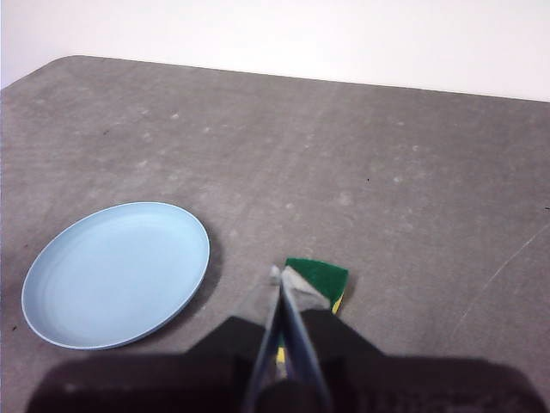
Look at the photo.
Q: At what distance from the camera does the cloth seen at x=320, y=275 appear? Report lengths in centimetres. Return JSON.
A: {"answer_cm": 39.2}
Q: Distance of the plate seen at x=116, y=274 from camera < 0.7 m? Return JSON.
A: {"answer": true}
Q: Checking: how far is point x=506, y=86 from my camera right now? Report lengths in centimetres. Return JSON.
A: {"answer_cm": 68.9}
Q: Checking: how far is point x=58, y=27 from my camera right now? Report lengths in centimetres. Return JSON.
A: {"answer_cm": 92.8}
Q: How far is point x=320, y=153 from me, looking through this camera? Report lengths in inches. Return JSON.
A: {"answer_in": 23.8}
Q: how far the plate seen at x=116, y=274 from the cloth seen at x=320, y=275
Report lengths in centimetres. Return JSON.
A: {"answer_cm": 23.3}
